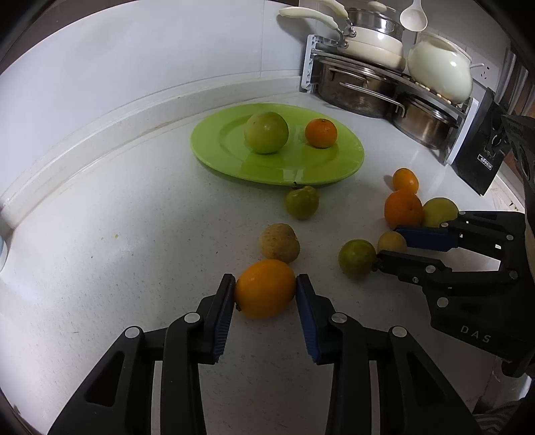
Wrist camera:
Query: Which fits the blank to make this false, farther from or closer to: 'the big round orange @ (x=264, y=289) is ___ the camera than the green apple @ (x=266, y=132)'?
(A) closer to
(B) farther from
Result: B
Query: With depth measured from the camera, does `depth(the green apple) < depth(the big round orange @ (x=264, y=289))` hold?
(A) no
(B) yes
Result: A
